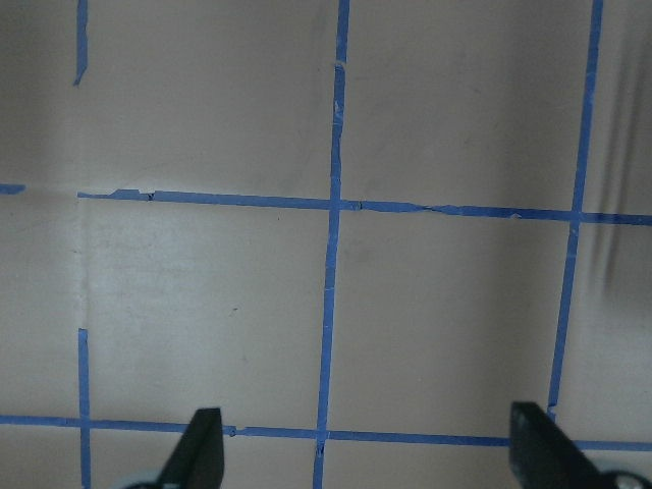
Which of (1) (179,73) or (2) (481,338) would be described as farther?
(2) (481,338)

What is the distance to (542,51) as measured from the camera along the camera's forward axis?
17.27 inches

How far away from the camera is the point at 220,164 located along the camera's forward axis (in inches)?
17.71

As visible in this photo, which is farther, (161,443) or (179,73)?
(161,443)

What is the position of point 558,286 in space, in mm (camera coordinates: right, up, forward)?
(226, -45, 469)

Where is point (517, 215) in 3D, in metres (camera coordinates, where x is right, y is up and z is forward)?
(0.180, 0.025, 0.459)

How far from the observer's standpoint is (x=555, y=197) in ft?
1.498

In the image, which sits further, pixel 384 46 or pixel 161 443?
pixel 161 443

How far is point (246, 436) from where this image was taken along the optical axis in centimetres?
48.7

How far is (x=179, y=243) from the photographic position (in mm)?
460

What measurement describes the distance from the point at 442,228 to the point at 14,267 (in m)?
0.422

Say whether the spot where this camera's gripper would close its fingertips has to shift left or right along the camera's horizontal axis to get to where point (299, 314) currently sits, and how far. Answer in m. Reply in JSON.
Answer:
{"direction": "left", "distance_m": 0.044}

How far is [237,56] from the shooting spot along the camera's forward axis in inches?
17.20

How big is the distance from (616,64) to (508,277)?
224 millimetres

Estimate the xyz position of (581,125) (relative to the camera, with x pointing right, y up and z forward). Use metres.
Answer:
(0.238, 0.110, 0.448)

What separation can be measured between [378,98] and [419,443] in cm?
35.1

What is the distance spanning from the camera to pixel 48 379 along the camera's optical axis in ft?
1.564

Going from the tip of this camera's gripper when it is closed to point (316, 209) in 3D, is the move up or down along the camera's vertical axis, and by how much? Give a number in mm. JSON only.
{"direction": "up", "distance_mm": 91}

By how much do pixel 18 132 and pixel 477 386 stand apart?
0.513 meters

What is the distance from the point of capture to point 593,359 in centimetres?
47.9

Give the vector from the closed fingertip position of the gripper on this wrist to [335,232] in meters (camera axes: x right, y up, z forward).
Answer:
(-0.007, 0.068, 0.300)

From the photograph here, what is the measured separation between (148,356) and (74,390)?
85mm

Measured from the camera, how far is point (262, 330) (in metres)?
0.472

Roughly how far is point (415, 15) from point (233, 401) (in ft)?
1.362

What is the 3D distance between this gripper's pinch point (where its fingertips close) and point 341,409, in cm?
34.3
